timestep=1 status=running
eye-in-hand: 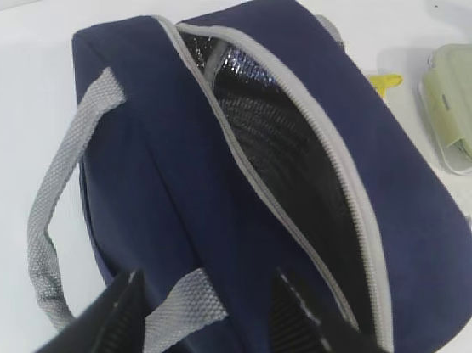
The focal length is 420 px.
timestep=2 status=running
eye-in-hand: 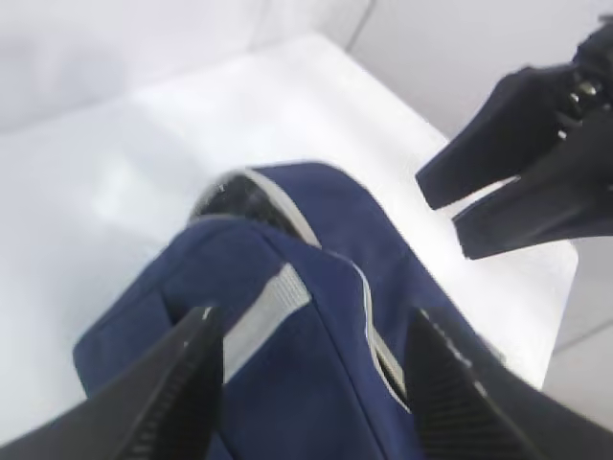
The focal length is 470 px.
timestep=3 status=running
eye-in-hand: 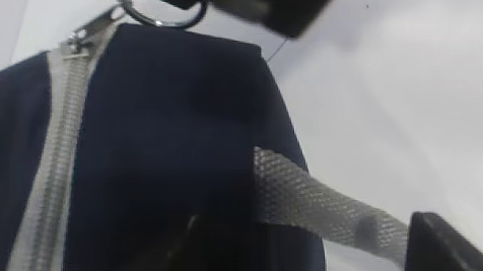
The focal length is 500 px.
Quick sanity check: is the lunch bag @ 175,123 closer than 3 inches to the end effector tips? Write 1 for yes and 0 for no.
1
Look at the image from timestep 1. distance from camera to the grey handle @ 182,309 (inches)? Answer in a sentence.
That's 6.1 inches.
